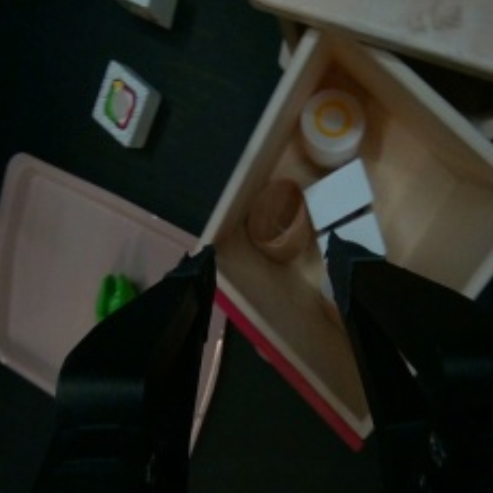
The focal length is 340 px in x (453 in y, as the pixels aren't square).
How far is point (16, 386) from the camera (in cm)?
33.6
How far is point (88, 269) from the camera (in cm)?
30.5
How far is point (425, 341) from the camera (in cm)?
7.6
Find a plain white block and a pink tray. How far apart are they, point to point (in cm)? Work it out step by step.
Plain white block: pixel (348, 189), depth ≈ 20.7 cm
Pink tray: pixel (56, 234), depth ≈ 31.1 cm
Gap in the image plane ≈ 24.3 cm
Depth gap = 31.1 - 20.7 = 10.4 cm
Straight-line distance = sqrt(gap in the image plane^2 + depth gap^2) = sqrt(24.3^2 + 10.4^2) = 26.4 cm
